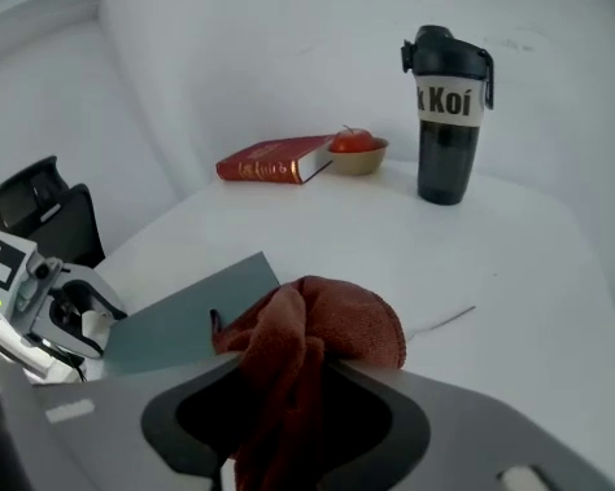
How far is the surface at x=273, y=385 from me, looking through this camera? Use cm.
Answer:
7.3 centimetres
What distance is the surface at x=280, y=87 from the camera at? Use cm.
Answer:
42.1 centimetres
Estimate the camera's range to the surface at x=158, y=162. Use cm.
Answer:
107.4 centimetres
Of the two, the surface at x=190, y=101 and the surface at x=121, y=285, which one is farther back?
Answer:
the surface at x=190, y=101
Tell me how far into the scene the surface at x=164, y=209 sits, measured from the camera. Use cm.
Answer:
119.8 centimetres
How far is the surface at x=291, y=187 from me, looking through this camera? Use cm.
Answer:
37.0 centimetres
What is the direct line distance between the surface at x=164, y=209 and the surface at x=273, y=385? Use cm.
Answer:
155.0 centimetres
